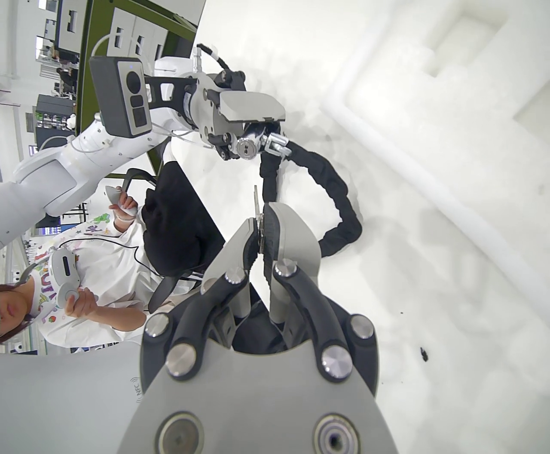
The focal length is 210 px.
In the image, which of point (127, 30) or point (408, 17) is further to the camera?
point (127, 30)

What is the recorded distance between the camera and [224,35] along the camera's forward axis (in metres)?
0.369

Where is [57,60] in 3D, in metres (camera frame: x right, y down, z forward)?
(-4.085, -3.176, 3.571)

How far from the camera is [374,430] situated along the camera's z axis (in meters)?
0.045

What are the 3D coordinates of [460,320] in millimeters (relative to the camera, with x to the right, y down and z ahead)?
(185, 94, 178)

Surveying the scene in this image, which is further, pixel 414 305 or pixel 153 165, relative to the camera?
pixel 153 165

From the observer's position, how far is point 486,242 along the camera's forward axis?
0.132 m

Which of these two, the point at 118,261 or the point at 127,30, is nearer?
the point at 118,261

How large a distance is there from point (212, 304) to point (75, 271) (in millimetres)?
846

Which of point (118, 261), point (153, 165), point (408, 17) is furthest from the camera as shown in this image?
point (153, 165)

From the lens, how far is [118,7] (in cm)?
53.7

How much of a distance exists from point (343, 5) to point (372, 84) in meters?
0.131

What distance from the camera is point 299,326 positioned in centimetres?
7.5

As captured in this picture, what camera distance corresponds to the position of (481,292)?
0.165m

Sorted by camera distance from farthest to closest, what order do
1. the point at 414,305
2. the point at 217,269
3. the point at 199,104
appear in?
the point at 199,104
the point at 414,305
the point at 217,269

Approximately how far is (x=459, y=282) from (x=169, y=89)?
0.380m

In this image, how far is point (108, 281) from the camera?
676 millimetres

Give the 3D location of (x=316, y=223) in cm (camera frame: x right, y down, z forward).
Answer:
(6.8, 0.3, 28.2)

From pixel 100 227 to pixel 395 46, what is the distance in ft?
3.419

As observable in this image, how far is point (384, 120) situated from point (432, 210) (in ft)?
0.317

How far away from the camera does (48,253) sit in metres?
0.692

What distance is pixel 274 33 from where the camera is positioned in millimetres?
289

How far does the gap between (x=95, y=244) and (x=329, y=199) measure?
855 millimetres
